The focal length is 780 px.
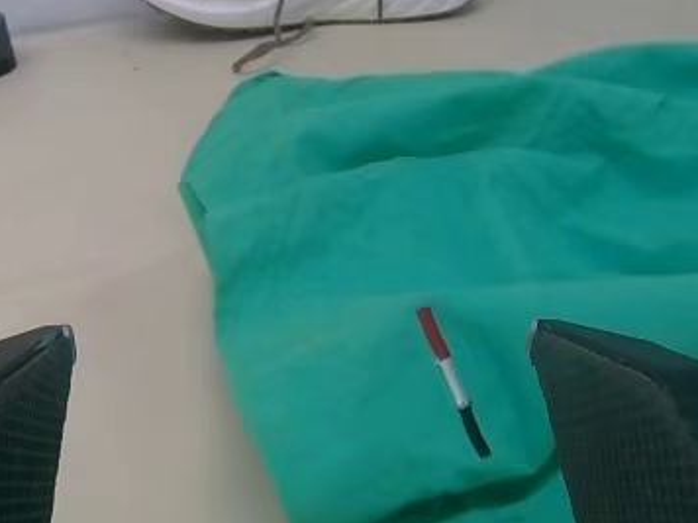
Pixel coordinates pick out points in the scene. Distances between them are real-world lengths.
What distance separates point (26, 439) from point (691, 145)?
29.4 cm

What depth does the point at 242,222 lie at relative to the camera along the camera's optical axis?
26.0 cm

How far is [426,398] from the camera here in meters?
0.194

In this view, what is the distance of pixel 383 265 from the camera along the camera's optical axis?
262 millimetres

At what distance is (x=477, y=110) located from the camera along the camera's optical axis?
0.325 meters

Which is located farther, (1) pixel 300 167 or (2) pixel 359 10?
(2) pixel 359 10

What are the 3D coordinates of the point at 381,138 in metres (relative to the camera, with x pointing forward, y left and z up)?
(0.318, -0.012, 0.050)

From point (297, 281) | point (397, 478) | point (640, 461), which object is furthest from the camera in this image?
point (297, 281)

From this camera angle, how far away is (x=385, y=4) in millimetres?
567

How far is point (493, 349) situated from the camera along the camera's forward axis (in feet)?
0.683

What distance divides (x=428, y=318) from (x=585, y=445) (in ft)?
0.367

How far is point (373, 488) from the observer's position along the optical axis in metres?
0.174

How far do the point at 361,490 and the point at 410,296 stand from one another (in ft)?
0.203

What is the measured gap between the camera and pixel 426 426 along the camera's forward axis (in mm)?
188

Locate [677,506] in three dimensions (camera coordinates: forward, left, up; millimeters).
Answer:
(75, -30, -23)

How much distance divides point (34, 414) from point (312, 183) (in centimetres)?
20.1

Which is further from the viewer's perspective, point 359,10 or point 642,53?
point 359,10

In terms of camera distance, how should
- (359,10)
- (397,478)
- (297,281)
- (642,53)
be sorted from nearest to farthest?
(397,478) < (297,281) < (642,53) < (359,10)

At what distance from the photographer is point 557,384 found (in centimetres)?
10.1

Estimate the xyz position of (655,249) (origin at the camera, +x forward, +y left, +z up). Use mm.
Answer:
(286, -106, 4)

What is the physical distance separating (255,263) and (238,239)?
0.011m

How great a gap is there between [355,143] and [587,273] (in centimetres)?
10.0

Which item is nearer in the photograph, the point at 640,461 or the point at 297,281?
the point at 640,461
